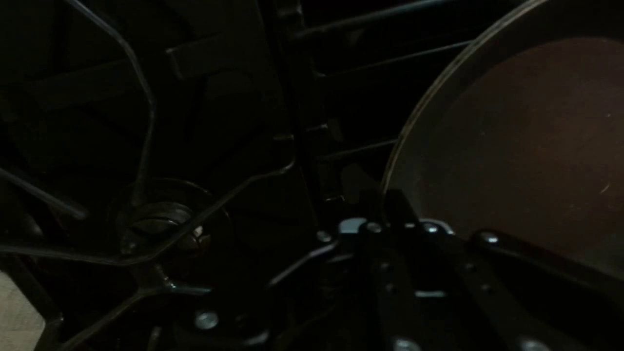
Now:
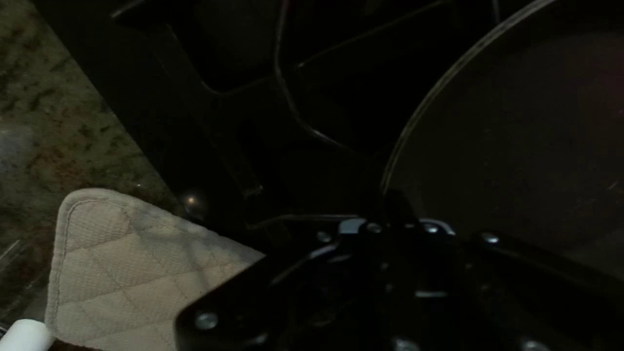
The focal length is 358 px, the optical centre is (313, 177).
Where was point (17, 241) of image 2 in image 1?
out of view
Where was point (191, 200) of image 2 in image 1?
out of view
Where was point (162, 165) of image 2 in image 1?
out of view
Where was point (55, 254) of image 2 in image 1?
out of view
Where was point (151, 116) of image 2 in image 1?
out of view
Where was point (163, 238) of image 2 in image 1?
out of view
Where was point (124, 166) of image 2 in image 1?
out of view
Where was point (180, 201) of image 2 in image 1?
out of view
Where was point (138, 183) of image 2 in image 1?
out of view
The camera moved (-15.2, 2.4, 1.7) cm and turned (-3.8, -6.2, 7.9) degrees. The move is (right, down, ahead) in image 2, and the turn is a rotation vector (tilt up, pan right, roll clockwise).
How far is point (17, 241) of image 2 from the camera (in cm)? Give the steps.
Match in image 1: out of view, so can't triangulate
Depth: about 30.2 cm
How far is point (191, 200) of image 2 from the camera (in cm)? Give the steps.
Match in image 1: out of view, so can't triangulate
Depth: about 27.2 cm
